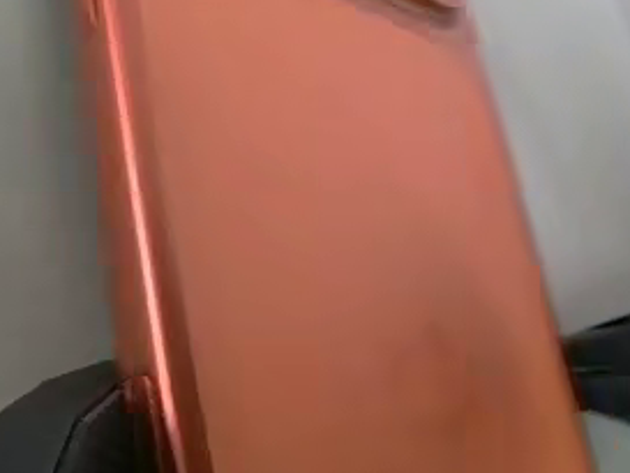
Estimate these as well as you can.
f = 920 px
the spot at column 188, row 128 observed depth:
10.3 cm
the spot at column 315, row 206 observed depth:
11.4 cm
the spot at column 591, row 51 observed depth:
20.3 cm
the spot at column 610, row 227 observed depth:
17.9 cm
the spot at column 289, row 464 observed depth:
9.4 cm
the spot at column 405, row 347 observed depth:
11.7 cm
